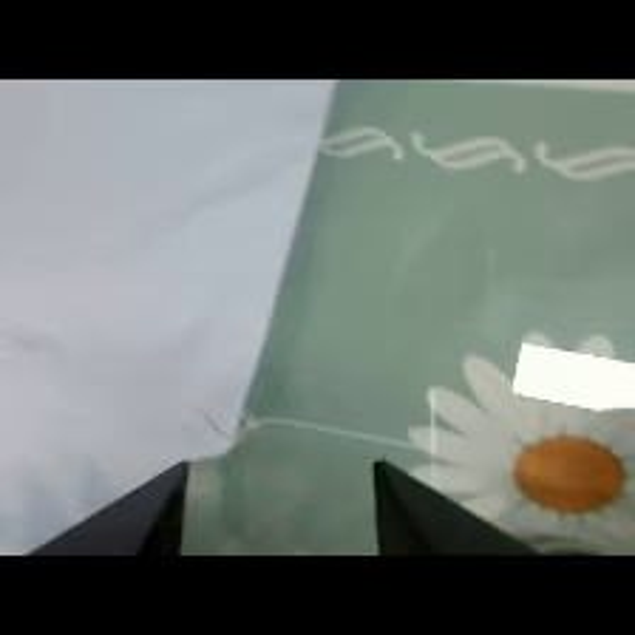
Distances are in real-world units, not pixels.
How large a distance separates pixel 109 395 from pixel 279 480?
93 millimetres

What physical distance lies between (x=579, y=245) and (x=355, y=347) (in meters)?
0.088

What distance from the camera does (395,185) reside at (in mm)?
216

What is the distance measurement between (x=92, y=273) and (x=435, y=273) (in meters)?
0.142

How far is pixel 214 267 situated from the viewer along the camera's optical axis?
0.256 meters

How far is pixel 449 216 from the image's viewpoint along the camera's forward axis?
0.711ft

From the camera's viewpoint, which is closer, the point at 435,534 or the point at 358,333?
the point at 435,534

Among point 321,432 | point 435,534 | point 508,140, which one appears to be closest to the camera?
point 435,534

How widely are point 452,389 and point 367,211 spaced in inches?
3.10

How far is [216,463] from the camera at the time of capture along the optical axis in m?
0.319

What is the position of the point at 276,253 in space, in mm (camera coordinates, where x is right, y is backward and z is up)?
(0, -244, 38)

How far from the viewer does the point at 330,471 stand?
11.47 inches

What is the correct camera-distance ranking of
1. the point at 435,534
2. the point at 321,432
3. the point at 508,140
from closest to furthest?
the point at 435,534
the point at 508,140
the point at 321,432

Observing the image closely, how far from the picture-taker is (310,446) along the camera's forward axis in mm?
289

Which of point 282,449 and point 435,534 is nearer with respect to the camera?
point 435,534

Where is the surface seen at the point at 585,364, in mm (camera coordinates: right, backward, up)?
(110, -232, -4)

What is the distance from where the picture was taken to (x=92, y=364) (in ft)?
1.017

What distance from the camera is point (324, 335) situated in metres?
0.259

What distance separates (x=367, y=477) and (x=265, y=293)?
3.78 inches

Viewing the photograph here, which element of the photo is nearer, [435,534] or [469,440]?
[435,534]

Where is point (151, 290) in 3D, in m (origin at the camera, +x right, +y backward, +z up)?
(-0.052, -0.272, 0.026)

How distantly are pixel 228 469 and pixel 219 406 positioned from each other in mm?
37

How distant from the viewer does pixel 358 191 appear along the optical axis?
220 millimetres
